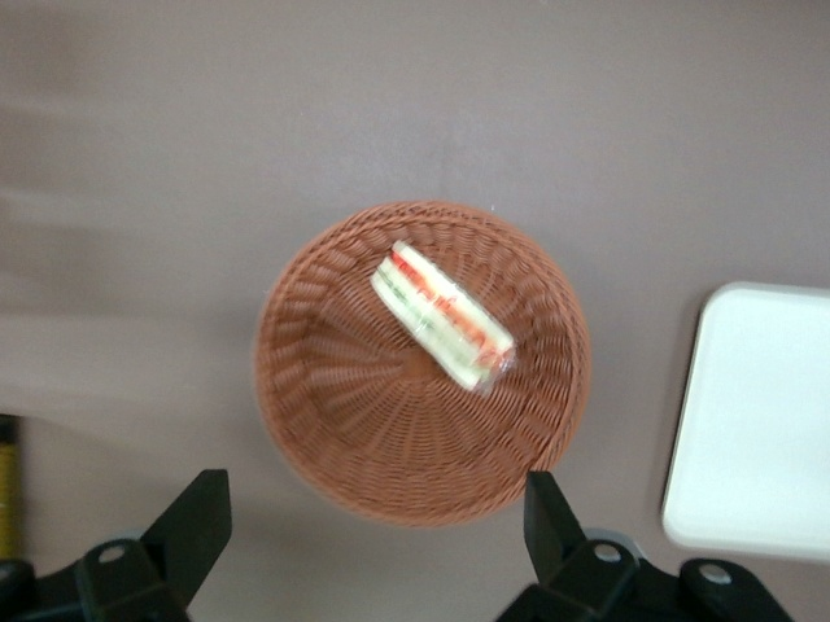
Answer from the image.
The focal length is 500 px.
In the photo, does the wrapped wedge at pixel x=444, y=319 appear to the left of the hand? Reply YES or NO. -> NO
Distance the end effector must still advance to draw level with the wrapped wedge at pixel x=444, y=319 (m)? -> 0.226 m
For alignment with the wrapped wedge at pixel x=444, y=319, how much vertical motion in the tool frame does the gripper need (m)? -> 0.014 m up
